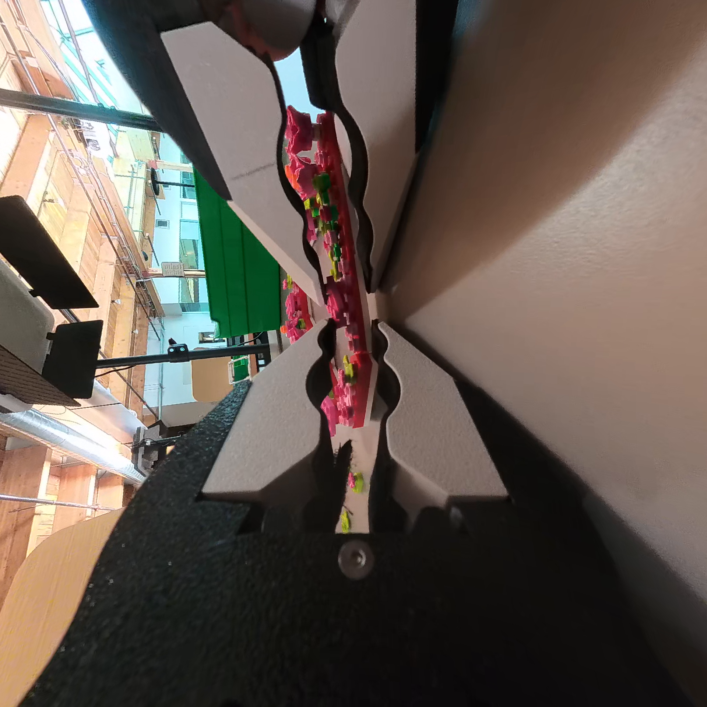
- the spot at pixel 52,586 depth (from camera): 38.8 cm.
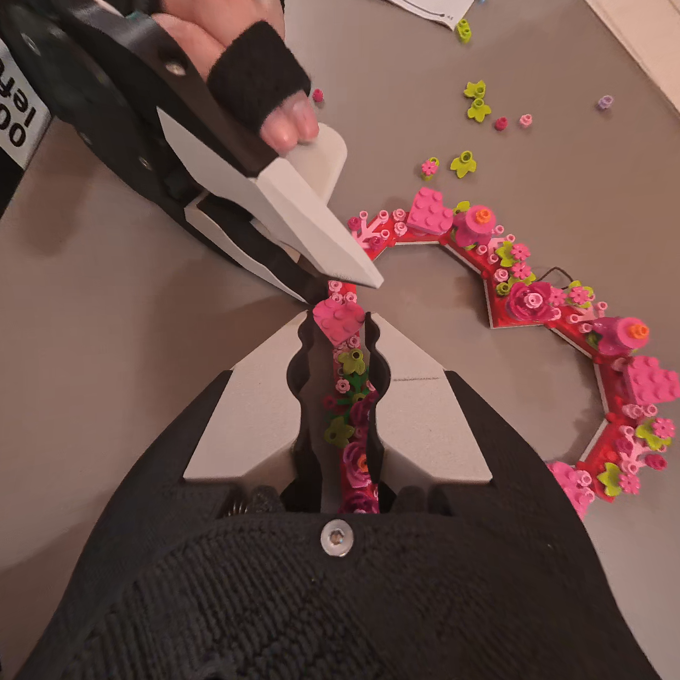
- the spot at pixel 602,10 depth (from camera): 20.5 cm.
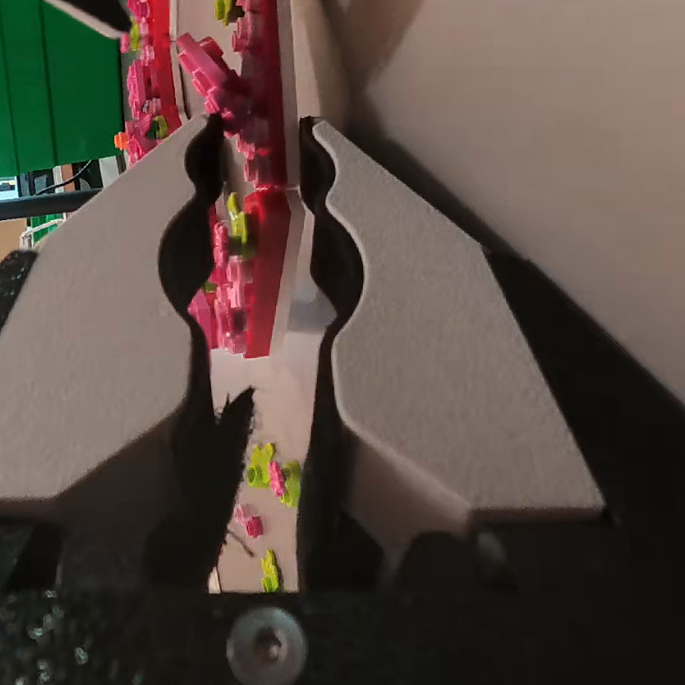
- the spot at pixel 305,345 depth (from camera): 18.9 cm.
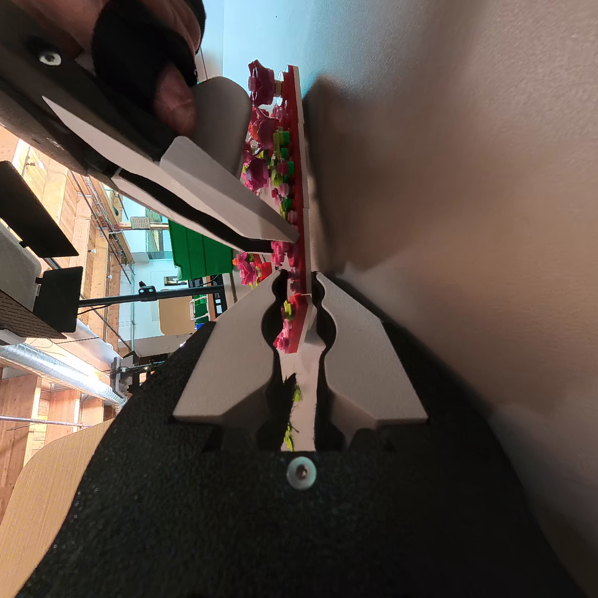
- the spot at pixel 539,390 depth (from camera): 5.8 cm.
